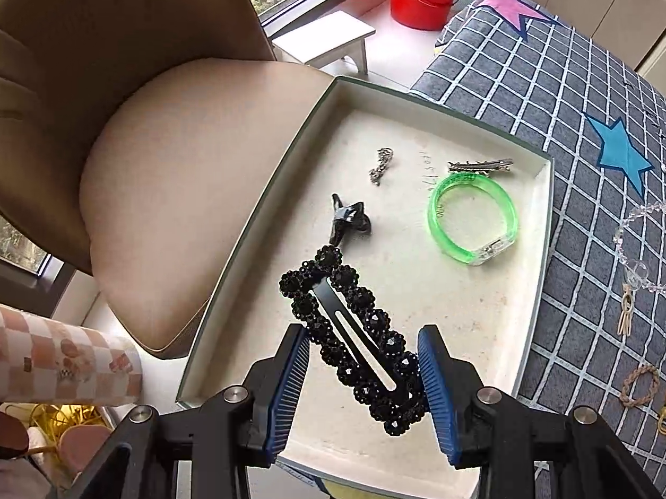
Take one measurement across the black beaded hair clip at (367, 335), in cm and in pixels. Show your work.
Physical span: about 2.8 cm
Edges: (328, 364), (389, 320)
Apparent span = sqrt((389 - 328)^2 + (364 - 320)^2) = 75 px
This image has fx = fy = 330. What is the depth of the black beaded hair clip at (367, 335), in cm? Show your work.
Depth = focal length * physical span / apparent span = 330 * 2.8 / 75 = 12.3 cm
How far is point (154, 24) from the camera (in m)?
0.379
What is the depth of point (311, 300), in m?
0.118
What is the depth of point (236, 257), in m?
0.212
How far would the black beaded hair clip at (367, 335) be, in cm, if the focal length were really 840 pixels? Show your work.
Depth = focal length * physical span / apparent span = 840 * 2.8 / 75 = 31.4 cm
